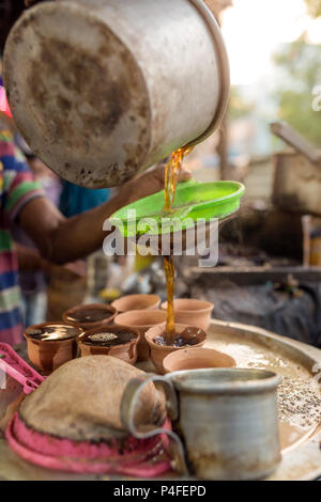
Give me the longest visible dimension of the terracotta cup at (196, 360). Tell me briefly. 7.3 cm end to end.
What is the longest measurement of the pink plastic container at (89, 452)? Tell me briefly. Roughly 13.7 cm at its longest.
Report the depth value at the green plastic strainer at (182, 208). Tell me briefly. It's 74.8 cm away.
